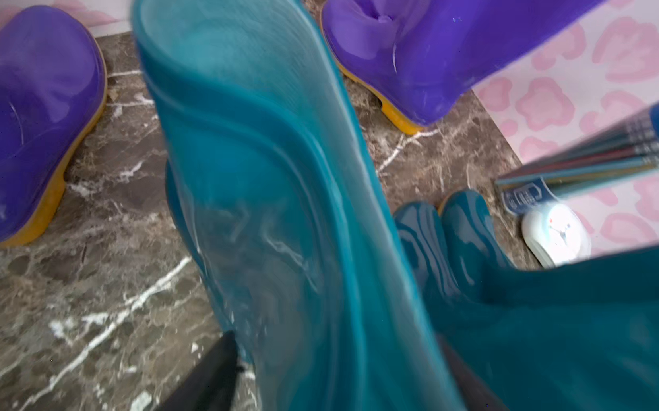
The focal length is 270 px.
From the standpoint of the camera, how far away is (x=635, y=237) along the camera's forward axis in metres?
0.449

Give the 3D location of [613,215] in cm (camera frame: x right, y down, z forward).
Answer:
(48.8, 1.5, 46.1)

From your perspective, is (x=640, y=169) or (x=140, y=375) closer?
(x=140, y=375)

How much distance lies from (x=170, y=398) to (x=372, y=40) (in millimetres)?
407

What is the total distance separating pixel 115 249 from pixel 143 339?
90mm

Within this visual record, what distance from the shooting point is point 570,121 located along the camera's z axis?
17.91 inches

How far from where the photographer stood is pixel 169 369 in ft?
0.863

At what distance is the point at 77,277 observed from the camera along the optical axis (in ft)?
0.852

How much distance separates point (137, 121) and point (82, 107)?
49 millimetres

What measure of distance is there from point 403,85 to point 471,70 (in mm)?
83

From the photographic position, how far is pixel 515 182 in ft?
1.352

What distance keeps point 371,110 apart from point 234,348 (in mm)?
384

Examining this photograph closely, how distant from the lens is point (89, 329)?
253 millimetres

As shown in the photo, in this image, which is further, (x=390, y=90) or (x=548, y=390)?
(x=390, y=90)

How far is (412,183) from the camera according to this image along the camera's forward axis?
401 mm

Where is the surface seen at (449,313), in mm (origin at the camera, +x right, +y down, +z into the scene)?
(112, 94, 254)

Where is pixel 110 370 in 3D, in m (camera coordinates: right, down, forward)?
(-0.202, 0.143, 0.251)

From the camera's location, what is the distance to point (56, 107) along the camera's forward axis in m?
0.249

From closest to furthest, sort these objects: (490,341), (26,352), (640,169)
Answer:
(490,341)
(26,352)
(640,169)

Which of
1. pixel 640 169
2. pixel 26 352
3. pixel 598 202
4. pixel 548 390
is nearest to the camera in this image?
pixel 548 390

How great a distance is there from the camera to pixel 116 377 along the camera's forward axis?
0.251 meters

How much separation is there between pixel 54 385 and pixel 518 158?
26.49 inches

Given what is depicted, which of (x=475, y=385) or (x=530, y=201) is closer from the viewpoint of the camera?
(x=475, y=385)
